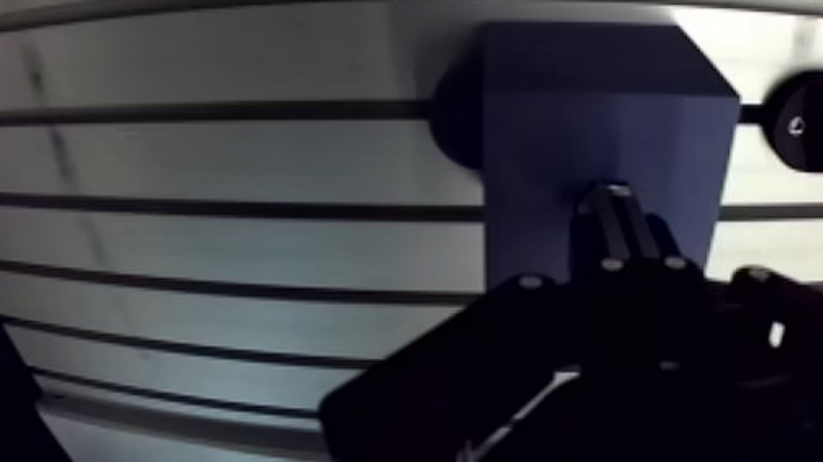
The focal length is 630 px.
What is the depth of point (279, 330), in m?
0.31
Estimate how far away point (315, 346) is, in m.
0.32
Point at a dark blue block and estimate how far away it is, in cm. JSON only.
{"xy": [612, 105], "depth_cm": 17.3}
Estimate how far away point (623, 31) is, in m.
0.22
